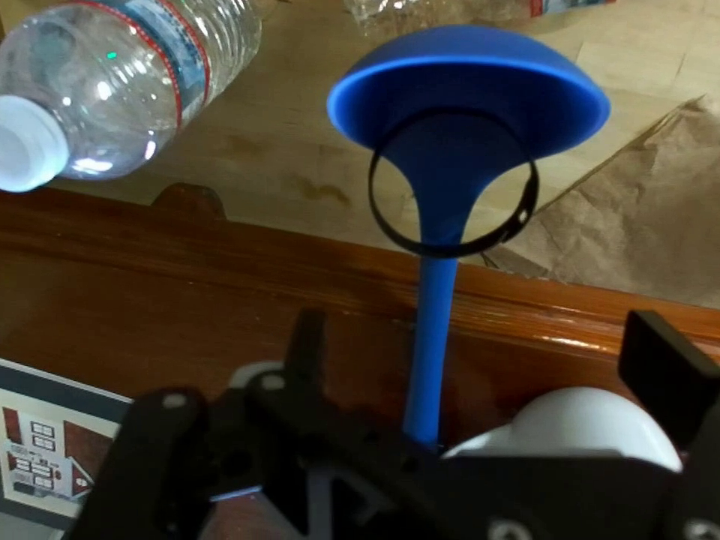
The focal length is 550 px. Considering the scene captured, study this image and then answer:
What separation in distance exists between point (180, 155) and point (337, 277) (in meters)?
0.199

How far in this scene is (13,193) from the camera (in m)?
0.266

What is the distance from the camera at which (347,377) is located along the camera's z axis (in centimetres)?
27.5

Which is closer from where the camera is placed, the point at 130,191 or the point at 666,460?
the point at 666,460

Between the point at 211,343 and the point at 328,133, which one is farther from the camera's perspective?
the point at 328,133

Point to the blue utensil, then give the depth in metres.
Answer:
(435, 322), 0.238 metres

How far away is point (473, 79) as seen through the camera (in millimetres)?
170

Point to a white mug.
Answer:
(592, 419)

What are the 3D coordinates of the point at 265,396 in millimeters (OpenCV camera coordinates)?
(-19, 25, 110)

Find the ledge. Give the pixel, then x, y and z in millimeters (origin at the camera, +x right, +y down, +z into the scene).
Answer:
(200, 292), at (-74, 11, 258)

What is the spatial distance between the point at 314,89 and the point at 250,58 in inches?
1.74

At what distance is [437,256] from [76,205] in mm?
176

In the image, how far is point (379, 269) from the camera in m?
0.260

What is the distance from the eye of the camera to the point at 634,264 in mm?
391

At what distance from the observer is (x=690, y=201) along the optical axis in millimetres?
360

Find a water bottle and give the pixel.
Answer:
(109, 82)

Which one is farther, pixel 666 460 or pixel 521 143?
pixel 666 460

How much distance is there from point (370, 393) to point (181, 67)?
0.174m

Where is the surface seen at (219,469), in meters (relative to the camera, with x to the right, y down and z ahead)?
(-0.029, 0.041, 0.113)

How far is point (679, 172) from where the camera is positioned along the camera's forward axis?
350 mm

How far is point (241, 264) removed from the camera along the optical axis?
258 mm
